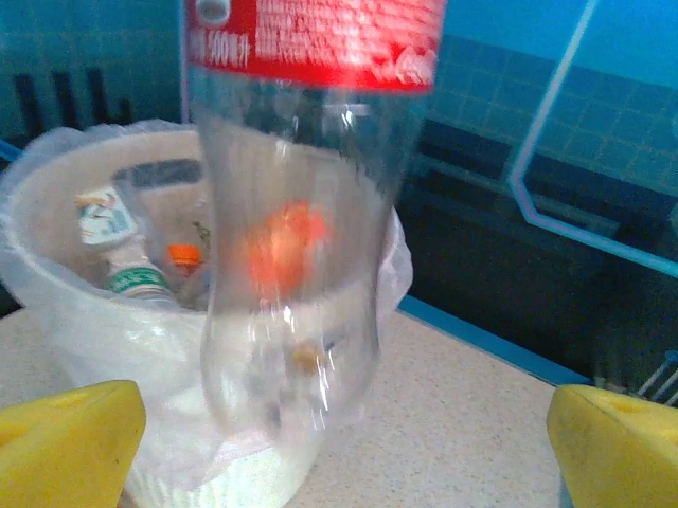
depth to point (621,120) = 48.6 cm.
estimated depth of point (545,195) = 56.4 cm.
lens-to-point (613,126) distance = 49.2 cm.
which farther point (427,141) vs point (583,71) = Point (427,141).
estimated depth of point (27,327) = 53.4 cm.
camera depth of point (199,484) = 22.2 cm.
